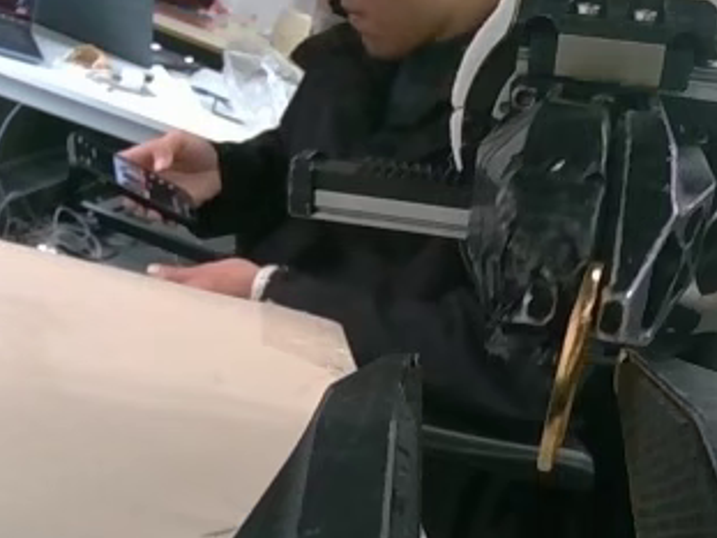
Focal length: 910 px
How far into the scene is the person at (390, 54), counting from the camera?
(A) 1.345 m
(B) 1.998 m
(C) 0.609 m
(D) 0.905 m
D
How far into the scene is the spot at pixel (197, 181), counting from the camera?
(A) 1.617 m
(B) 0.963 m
B
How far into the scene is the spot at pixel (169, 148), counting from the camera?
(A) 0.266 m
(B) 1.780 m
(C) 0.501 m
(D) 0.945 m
D
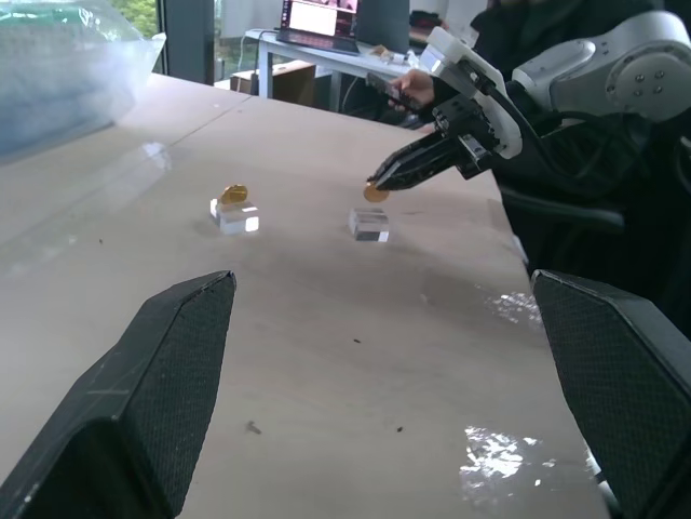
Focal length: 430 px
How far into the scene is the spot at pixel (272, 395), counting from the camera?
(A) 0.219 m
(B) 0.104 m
A
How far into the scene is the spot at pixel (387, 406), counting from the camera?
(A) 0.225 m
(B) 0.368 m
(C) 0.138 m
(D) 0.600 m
A
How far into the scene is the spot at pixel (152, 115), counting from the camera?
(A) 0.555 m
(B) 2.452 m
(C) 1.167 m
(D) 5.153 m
A
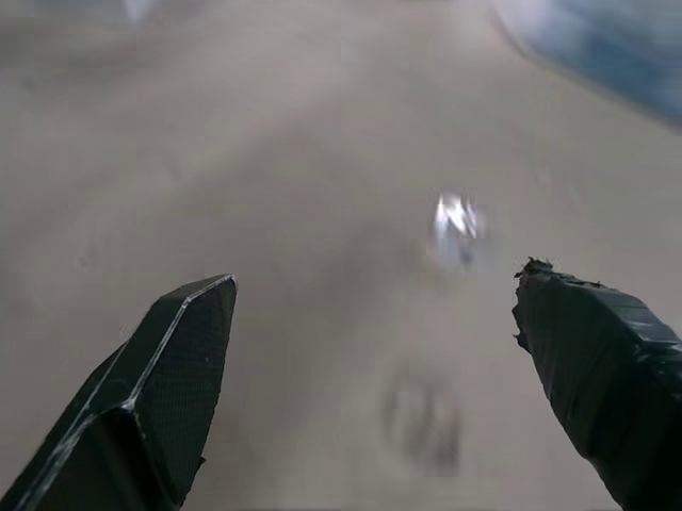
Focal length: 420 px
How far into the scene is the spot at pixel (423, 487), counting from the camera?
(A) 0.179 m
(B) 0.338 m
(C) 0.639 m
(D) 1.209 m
A
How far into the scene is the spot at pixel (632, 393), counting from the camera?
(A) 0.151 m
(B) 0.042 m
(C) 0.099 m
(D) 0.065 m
D
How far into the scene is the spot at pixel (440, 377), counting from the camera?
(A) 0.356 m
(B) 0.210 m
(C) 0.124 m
B
